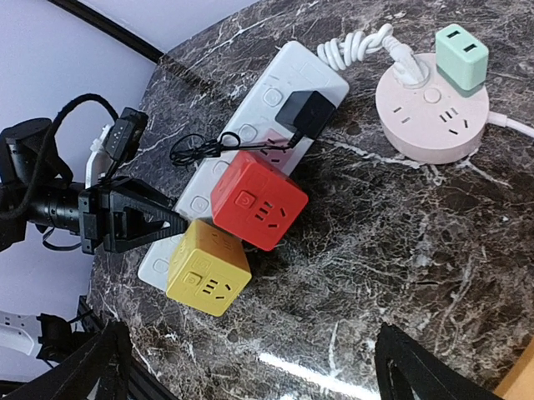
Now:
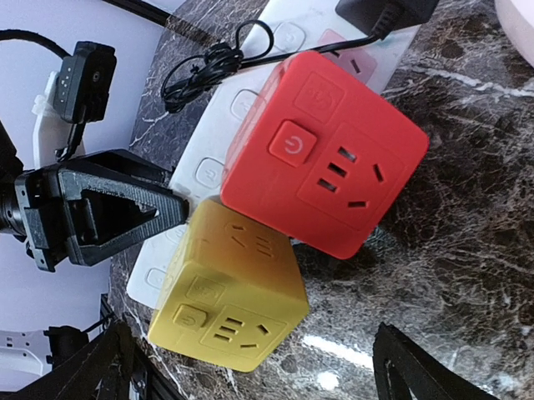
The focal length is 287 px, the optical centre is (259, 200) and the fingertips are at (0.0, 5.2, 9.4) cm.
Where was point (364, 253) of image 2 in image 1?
[282, 259]
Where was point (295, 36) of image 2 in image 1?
[251, 133]
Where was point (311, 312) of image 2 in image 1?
[248, 296]
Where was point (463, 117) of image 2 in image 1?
[351, 176]
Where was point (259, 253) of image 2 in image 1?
[225, 248]
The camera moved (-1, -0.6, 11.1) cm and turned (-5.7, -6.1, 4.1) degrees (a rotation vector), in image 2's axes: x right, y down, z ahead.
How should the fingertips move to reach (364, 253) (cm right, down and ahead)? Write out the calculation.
In image 1: (282, 259)
Lens distortion: too large to triangulate
Estimated depth ≈ 17.4 cm
Right of the camera ≈ 6.8 cm
Down from the camera ≈ 3.4 cm
From the fingertips = (right, down, depth) - fingertips = (6.8, 3.4, 17.4) - (0.0, 5.2, 9.4) = (6.8, -1.8, 8.0) cm
Between the fingers? no
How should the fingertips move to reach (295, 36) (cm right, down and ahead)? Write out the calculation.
In image 1: (251, 133)
Lens distortion: too large to triangulate
Estimated depth ≈ 12.6 cm
Right of the camera ≈ 1.8 cm
Down from the camera ≈ -8.2 cm
From the fingertips = (right, down, depth) - fingertips = (1.8, -8.2, 12.6) - (0.0, 5.2, 9.4) = (1.8, -13.4, 3.2) cm
Between the fingers? no
